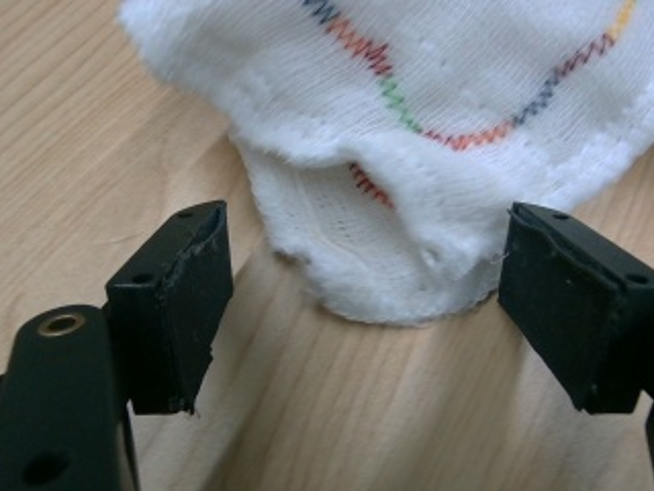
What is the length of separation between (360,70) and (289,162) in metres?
0.024

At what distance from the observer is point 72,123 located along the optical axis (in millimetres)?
127

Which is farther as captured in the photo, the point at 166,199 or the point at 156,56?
the point at 166,199

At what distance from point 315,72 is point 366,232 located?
0.114 feet

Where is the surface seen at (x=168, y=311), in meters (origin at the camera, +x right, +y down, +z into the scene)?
(-0.024, 0.010, 0.067)

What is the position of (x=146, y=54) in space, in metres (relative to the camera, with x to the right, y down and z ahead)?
(-0.037, -0.039, 0.091)

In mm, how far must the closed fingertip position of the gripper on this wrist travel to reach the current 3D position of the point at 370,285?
19

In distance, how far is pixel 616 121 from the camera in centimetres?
9.3

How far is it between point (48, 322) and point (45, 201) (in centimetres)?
6.3

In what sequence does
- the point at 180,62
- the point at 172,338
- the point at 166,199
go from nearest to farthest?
the point at 172,338 → the point at 180,62 → the point at 166,199

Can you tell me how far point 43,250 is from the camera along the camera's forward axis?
0.362ft

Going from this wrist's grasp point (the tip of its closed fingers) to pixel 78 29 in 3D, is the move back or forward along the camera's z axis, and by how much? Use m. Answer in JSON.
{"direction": "forward", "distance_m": 0.031}

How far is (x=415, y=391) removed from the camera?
0.315ft

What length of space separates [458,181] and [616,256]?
3.4cm

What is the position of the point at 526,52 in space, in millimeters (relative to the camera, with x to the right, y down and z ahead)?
(41, -40, 90)

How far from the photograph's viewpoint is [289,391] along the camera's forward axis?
0.316 ft

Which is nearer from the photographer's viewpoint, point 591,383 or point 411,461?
point 591,383

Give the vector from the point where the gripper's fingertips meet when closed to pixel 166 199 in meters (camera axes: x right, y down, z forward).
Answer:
(-0.054, -0.014, 0.005)

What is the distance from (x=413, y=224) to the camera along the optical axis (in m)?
0.093

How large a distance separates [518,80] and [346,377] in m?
0.073

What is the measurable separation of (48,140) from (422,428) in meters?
0.123

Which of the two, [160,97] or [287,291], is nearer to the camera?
[287,291]

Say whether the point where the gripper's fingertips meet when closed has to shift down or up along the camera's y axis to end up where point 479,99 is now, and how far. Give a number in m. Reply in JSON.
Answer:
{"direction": "up", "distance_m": 0.033}

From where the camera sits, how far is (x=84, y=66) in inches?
5.35

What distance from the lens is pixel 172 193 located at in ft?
0.384

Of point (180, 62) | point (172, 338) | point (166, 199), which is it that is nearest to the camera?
point (172, 338)

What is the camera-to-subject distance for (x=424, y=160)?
0.093 meters
